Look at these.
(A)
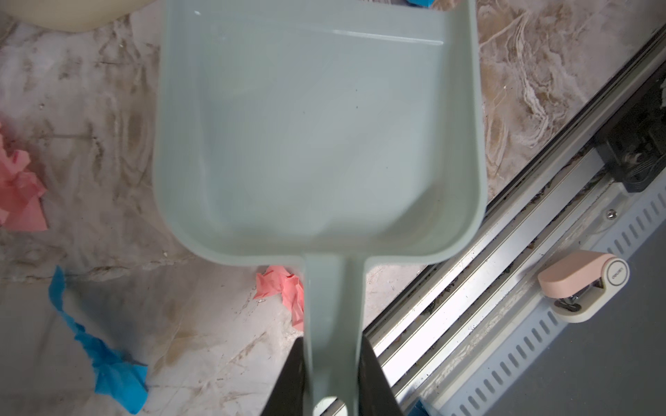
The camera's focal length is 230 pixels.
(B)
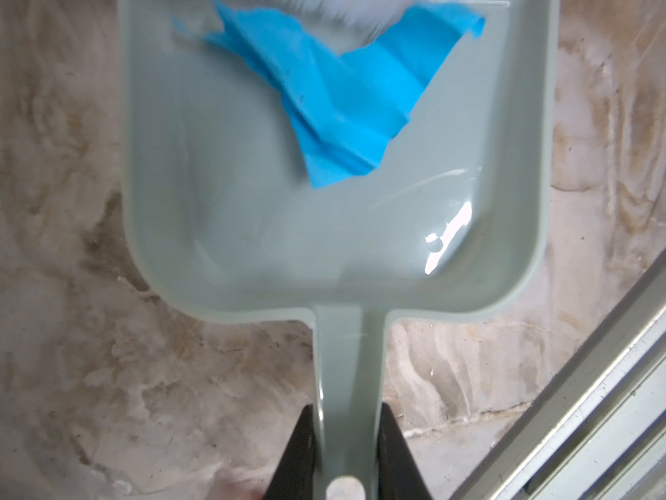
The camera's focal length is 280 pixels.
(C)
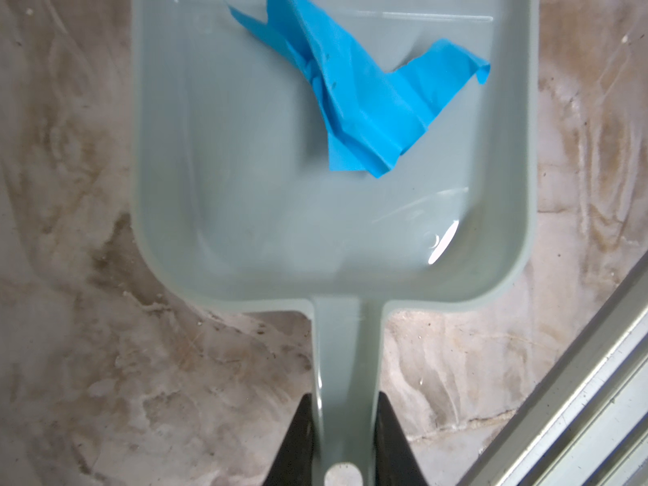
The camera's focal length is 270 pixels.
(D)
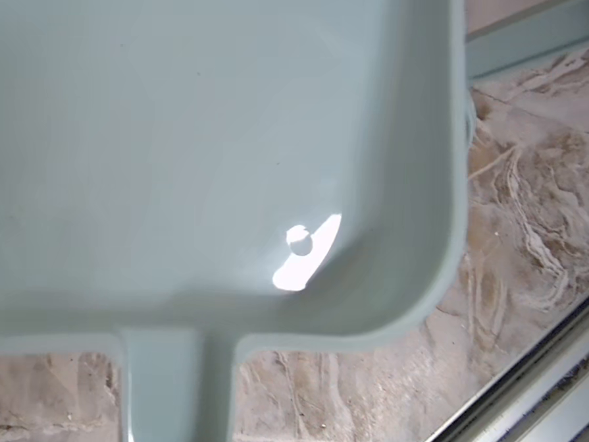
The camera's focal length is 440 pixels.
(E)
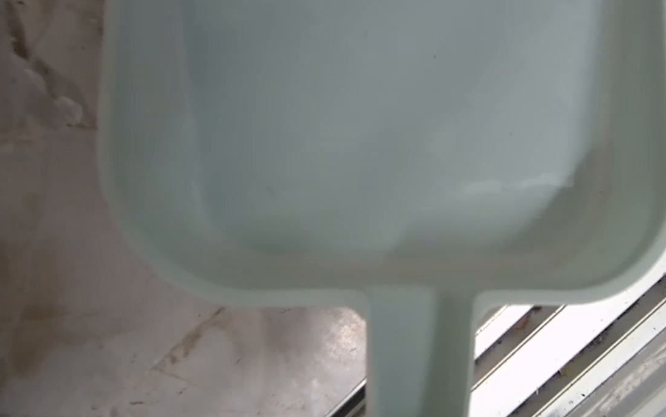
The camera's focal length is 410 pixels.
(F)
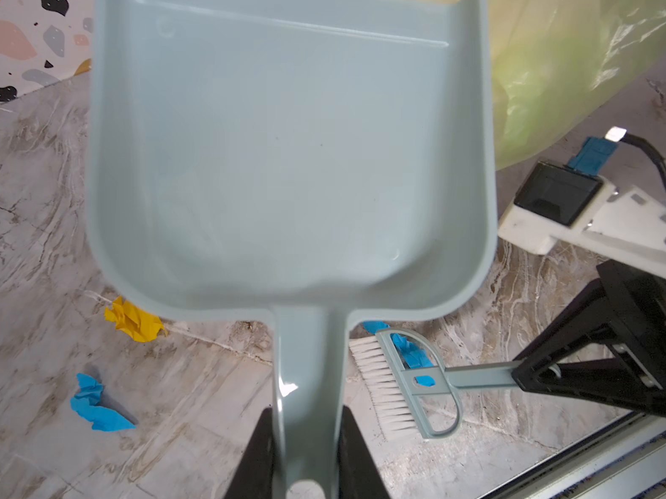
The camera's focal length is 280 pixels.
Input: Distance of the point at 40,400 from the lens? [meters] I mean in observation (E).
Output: approx. 0.177 m
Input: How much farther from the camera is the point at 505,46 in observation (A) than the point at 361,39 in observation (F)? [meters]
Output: 0.099 m
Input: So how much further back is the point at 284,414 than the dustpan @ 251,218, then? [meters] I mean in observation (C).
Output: approx. 0.022 m
